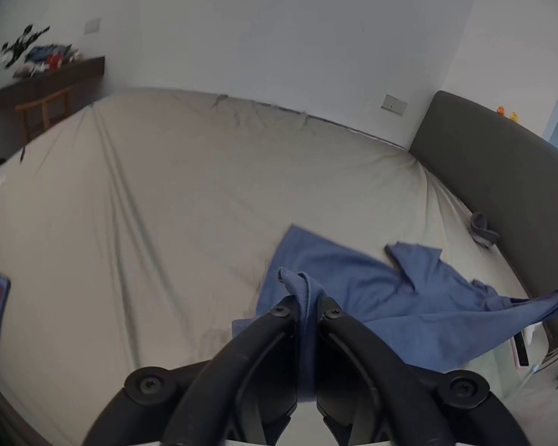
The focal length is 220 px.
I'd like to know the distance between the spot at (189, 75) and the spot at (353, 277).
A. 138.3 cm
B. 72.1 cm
A
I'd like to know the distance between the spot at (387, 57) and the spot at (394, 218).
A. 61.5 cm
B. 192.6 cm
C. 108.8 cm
C
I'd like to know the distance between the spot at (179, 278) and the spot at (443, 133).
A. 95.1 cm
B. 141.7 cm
B
